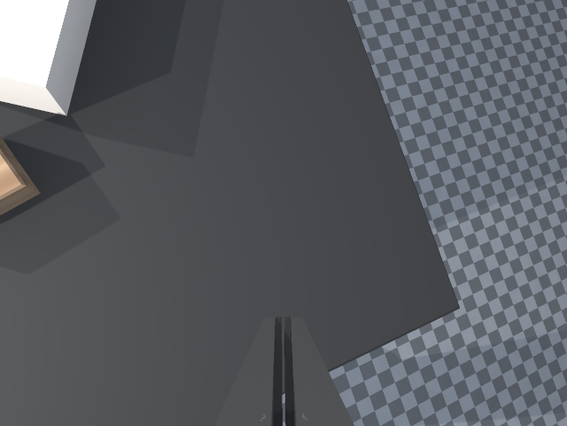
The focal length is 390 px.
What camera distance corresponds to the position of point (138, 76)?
0.210 metres

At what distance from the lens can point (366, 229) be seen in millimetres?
233

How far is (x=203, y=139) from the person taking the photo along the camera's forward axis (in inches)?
8.46

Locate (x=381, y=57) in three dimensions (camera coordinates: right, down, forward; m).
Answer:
(0.260, -0.413, 1.040)

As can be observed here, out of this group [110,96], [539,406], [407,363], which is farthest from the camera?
[539,406]

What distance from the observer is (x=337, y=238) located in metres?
0.228

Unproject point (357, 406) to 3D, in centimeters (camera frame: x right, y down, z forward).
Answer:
(17.0, 44.3, 90.1)

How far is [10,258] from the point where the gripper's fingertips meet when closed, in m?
0.156

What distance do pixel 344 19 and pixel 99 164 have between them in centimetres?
17.1

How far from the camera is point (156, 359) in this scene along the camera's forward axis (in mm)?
195

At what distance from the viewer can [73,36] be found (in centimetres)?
18.7

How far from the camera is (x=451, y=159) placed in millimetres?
1056

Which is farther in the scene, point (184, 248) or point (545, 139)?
point (545, 139)

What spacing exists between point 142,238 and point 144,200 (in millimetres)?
20

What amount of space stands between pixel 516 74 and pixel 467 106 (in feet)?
0.706

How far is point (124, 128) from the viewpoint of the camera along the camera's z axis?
20.5cm

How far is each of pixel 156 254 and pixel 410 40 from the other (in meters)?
1.082

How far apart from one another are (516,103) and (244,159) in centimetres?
119.3

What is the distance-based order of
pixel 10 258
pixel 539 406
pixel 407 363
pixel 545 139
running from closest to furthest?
pixel 10 258
pixel 407 363
pixel 539 406
pixel 545 139

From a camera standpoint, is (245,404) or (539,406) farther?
(539,406)

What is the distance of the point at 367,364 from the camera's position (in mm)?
920

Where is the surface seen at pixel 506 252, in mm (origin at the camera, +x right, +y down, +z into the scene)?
(605, 107, 1063)

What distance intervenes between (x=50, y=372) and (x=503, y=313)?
111.4 centimetres

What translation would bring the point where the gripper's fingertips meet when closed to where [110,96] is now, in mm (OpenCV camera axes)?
(-91, -91, 109)

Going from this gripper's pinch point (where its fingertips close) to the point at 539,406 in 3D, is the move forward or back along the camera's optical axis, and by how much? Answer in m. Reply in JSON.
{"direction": "forward", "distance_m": 0.930}

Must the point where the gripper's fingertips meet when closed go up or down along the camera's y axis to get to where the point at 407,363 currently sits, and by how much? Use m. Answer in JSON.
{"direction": "down", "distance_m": 0.333}

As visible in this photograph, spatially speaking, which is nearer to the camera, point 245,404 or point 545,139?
point 245,404
